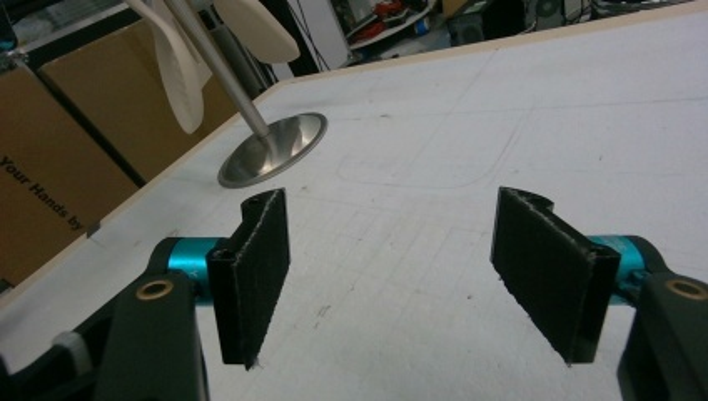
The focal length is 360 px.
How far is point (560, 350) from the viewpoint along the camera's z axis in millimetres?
74

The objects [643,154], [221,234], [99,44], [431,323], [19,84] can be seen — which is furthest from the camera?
[99,44]

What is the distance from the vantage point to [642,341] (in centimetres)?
6.1

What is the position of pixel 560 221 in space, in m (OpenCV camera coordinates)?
(0.045, 0.005, 0.079)

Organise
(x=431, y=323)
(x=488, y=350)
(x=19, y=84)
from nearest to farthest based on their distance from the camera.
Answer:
(x=488, y=350) → (x=431, y=323) → (x=19, y=84)

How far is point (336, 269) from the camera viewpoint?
0.23 metres

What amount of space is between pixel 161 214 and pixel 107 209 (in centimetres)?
161.0

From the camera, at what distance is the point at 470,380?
5.92 inches

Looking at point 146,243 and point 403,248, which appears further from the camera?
point 146,243

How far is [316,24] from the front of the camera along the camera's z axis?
240.7 cm

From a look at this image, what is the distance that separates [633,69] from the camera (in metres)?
0.26

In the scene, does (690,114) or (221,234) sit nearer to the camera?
(690,114)

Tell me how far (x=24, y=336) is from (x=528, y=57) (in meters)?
0.55

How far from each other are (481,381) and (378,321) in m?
0.06

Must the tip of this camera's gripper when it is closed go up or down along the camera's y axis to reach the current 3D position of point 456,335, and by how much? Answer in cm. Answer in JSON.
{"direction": "down", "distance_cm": 5.6}

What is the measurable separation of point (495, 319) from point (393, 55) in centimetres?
275.0

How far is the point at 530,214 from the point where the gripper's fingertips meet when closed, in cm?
4.3

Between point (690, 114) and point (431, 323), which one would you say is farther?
point (690, 114)

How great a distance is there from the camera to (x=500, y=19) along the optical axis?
5.080 feet

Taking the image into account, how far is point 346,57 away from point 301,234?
2586mm

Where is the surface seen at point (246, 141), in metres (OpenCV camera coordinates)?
(-0.140, -0.075, 0.469)

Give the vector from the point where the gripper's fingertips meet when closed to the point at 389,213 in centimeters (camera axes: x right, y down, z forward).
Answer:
(1.6, 0.3, 14.3)

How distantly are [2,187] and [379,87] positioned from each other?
1.76 meters

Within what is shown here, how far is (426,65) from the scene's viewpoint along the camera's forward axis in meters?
0.44

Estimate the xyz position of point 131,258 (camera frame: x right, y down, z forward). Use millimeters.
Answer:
(-230, 60, 371)

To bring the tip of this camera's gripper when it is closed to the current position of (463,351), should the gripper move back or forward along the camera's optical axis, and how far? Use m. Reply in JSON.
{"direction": "forward", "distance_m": 0.048}

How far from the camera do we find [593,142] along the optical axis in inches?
8.83
